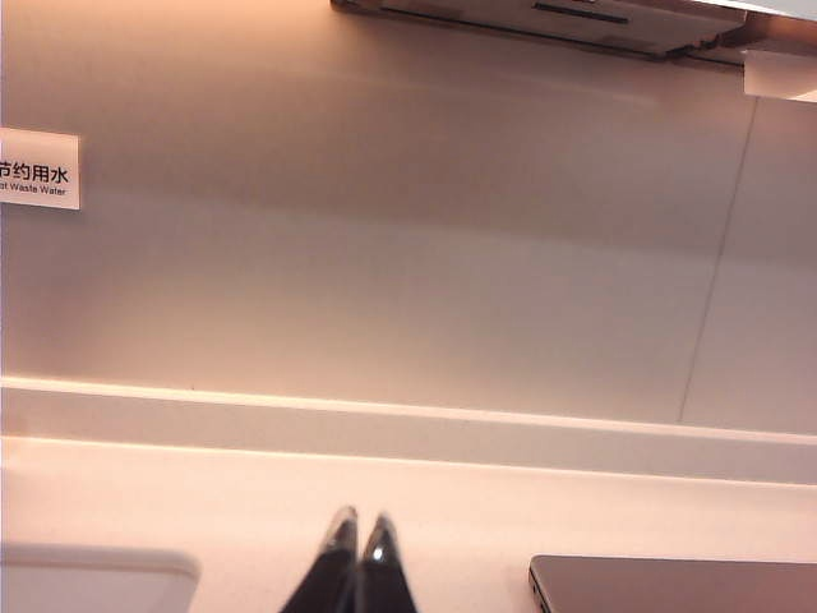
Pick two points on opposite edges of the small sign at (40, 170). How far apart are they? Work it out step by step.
Actual span: about 6.1 cm
Edge pixels: (40, 132), (40, 206)
Apparent span = 206 - 132 = 74 px
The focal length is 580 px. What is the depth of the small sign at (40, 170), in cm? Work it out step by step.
Distance = focal length * actual span / apparent span = 580 * 6.1 / 74 = 47.8 cm
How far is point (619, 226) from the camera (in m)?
0.55
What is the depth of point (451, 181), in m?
0.52
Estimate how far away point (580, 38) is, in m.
0.49
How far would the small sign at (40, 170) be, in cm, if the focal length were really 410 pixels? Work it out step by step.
Distance = focal length * actual span / apparent span = 410 * 6.1 / 74 = 33.8 cm
